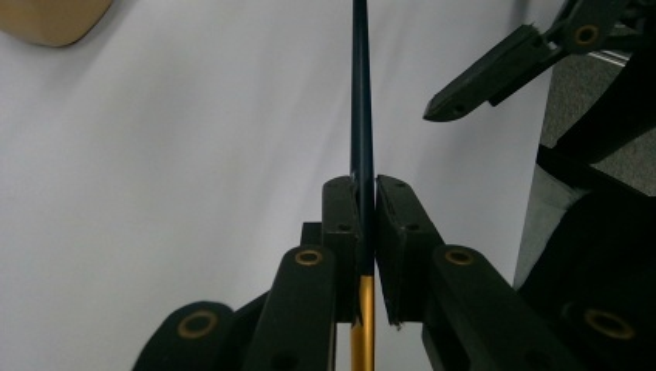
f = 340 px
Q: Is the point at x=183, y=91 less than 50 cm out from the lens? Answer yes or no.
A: Yes.
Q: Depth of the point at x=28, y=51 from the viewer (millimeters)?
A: Close to 214 mm.
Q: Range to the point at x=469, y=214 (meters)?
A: Its depth is about 0.203 m.
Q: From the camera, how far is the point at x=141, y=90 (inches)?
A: 8.3 in.
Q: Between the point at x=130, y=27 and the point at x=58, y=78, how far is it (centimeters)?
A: roughly 5.6 cm
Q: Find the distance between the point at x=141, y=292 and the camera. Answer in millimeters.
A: 176 mm.
